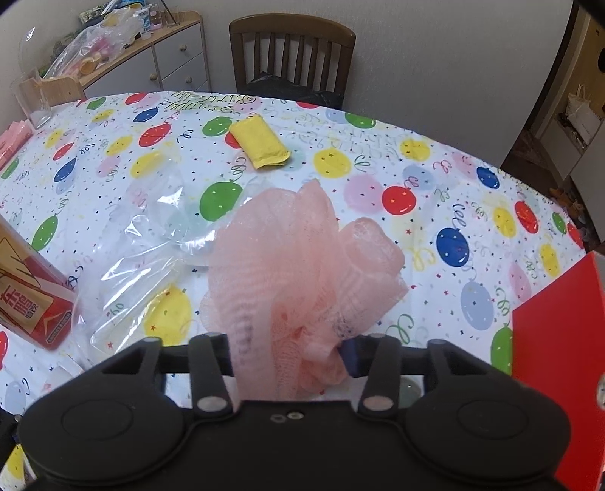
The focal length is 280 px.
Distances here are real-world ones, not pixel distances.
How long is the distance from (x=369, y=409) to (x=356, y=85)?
1.094 metres

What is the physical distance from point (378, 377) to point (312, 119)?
34.5 centimetres

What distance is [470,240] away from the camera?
0.250 m

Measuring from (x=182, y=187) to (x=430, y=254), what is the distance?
0.251 meters

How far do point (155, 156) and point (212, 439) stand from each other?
1.105ft

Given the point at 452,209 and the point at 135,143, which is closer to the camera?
the point at 452,209

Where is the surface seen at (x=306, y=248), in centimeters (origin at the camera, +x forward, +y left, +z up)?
(10.6, -0.4, 0.4)

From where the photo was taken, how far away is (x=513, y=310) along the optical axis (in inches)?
8.16

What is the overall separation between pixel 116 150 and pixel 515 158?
2536 mm

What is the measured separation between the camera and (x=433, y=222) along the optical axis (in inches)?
10.16

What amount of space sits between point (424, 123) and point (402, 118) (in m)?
0.093

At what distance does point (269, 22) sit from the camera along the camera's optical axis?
27.79 inches

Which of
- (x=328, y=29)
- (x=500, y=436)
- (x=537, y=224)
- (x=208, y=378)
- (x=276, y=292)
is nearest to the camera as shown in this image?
(x=500, y=436)

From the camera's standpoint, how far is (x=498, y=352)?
19.1 centimetres

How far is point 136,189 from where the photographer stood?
26.8 cm

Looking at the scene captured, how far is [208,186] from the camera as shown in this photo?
0.269m

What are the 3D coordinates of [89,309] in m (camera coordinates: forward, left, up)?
(0.195, 0.182, -0.044)

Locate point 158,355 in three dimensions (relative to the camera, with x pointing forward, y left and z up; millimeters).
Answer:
(76, 43, -30)

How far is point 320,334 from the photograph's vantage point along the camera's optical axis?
0.331 feet

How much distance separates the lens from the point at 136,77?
1.905ft

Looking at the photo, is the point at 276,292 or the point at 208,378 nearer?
the point at 208,378

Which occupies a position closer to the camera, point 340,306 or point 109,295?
point 340,306

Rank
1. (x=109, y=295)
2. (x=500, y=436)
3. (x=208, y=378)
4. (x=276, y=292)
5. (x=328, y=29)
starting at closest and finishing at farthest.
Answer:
1. (x=500, y=436)
2. (x=208, y=378)
3. (x=276, y=292)
4. (x=109, y=295)
5. (x=328, y=29)
